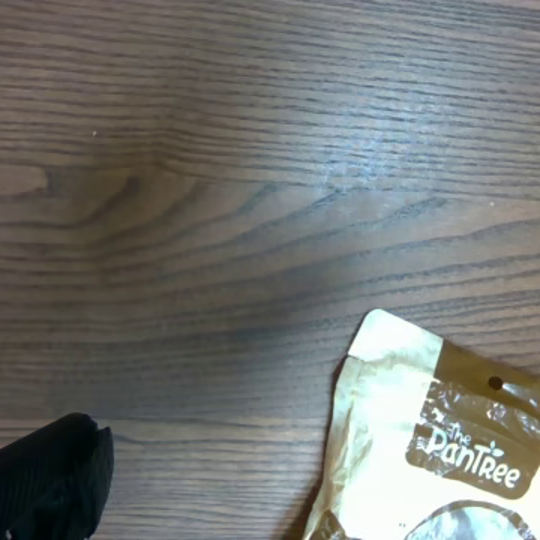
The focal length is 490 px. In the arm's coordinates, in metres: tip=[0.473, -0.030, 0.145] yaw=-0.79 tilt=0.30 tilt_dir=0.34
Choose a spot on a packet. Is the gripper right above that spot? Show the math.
Packet: at (461, 443)
Going straight down, the gripper lands at: (293, 283)
Error right in the picture: about 0.082 m
Error up in the picture: about -0.077 m
Picture right, in the arm's axes = (cos(yaw), sin(yaw)) = (cos(-0.79), sin(-0.79)) = (0.704, -0.710)
Picture up, in the arm's axes = (-sin(yaw), cos(yaw)) = (0.710, 0.704)
Move = error right * picture right + error up * picture up = 0.082 * (0.704, -0.710) + (-0.077) * (0.710, 0.704) = (0.003, -0.112) m
New position = tip + move = (0.473, -0.030) + (0.003, -0.112) = (0.476, -0.142) m
Distance to move = sqrt(0.003^2 + (-0.112)^2) = 0.112 m
Lined up (within 0.02 m)? 0.112 >= 0.02, so no
